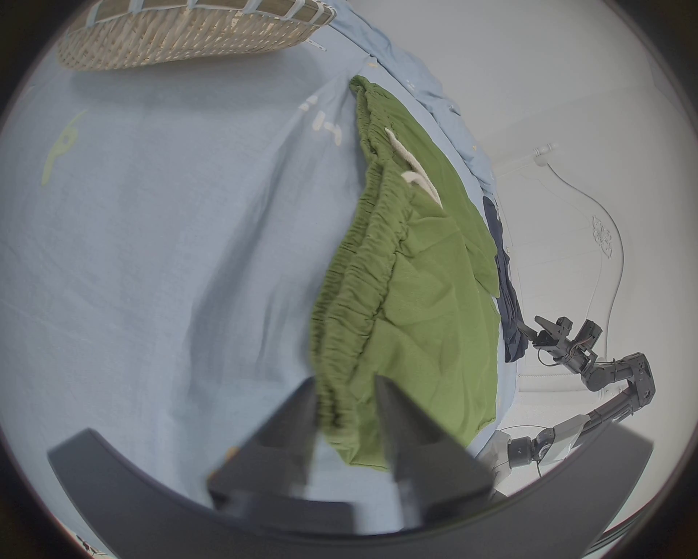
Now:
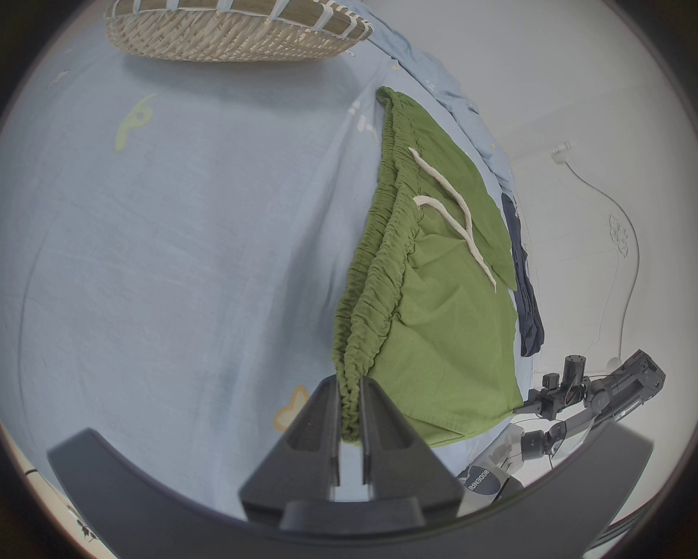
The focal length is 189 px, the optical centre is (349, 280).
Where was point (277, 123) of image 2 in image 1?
[206, 128]
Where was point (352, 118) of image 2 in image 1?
[303, 115]
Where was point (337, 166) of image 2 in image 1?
[278, 176]
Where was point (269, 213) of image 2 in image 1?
[180, 248]
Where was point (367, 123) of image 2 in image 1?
[326, 121]
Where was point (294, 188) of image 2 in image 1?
[215, 211]
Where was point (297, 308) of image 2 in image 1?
[219, 368]
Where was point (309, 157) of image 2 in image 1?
[241, 167]
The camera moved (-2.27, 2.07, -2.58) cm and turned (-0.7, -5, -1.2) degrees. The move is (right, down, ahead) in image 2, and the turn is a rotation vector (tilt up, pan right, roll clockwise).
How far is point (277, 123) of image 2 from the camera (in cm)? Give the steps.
Match in image 1: (206, 128)
Lens distortion: too large to triangulate
Depth ≈ 10.4 cm
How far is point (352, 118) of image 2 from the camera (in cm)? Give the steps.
Match in image 1: (303, 115)
Lens distortion: too large to triangulate
Depth ≈ 14.2 cm
